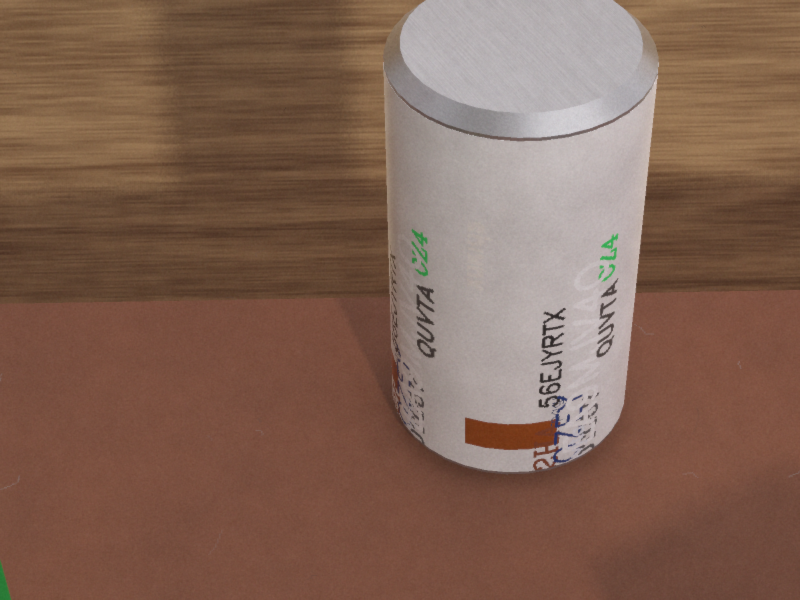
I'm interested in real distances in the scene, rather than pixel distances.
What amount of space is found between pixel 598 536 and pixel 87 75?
41.4cm

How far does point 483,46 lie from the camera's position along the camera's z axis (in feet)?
1.344

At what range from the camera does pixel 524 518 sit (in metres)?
0.460

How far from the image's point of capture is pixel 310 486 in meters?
0.470

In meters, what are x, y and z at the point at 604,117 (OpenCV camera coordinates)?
(0.047, -0.042, 0.393)

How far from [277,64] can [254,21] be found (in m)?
0.025

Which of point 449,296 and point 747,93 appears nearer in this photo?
point 449,296

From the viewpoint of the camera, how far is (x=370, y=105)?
31.26 inches

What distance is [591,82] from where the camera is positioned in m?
0.398

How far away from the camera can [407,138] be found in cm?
40.8

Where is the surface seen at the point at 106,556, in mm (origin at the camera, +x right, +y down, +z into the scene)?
(-77, 68, 453)

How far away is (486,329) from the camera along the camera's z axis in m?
0.431

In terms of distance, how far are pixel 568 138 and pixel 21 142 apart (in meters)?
0.470

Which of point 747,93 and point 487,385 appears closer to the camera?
point 487,385

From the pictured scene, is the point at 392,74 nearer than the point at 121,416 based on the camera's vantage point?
Yes

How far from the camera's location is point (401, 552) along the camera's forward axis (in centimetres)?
45.3

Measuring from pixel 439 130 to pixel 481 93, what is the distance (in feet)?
0.042
